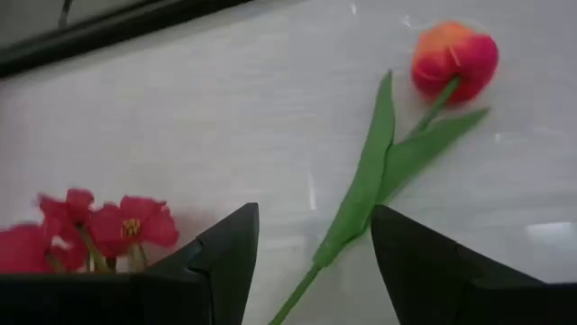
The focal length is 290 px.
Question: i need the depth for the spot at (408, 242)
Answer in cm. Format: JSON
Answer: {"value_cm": 7.8}

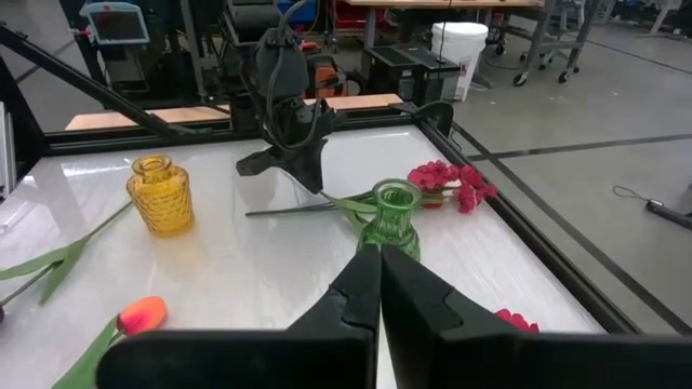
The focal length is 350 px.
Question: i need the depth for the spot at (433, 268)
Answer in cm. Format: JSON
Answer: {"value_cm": 44.2}

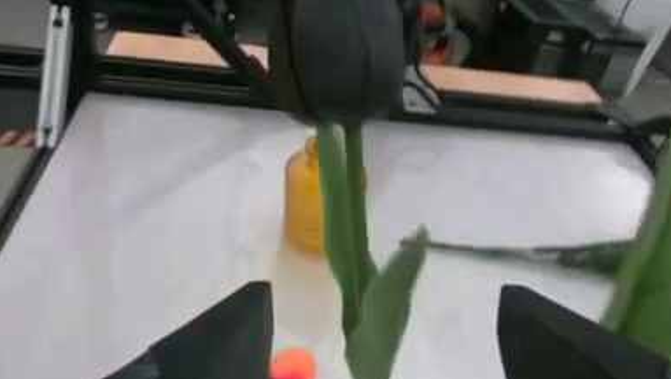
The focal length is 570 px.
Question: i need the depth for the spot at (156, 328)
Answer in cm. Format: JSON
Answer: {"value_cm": 42.3}

